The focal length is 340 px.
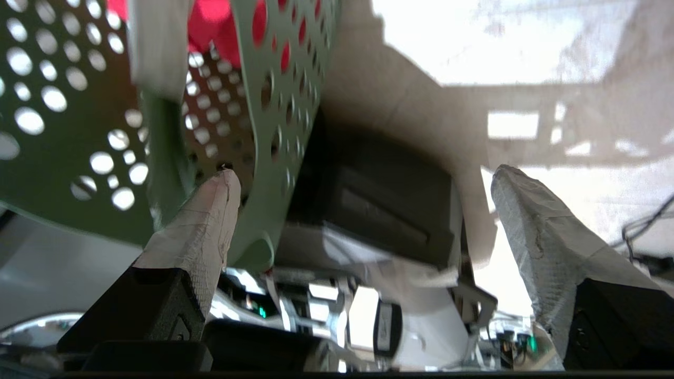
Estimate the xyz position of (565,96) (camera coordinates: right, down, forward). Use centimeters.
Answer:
(27.4, -11.3, 40.6)

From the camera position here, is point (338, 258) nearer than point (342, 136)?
Yes

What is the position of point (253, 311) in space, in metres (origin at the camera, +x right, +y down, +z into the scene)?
(-0.170, 0.243, 0.678)

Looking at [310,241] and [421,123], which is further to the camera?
[421,123]

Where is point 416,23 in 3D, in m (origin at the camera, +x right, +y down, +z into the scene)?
(0.090, -0.192, 0.390)

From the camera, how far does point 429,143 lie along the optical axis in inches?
20.99

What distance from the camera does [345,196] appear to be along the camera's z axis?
355 mm

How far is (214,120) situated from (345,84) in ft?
0.670

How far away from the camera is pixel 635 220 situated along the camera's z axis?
1.710 ft

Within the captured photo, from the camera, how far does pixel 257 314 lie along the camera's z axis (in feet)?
2.232

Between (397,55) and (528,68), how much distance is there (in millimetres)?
155

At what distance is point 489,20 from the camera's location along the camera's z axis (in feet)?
1.206

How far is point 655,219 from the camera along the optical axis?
0.509 m

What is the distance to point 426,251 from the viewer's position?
0.377m

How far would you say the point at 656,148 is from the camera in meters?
0.423

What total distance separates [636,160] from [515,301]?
53.5 cm

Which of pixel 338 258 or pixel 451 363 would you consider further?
pixel 451 363

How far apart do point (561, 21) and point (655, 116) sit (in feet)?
0.573

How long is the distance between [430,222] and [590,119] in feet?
0.788

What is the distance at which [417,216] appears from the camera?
1.324ft

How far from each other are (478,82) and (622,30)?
143mm
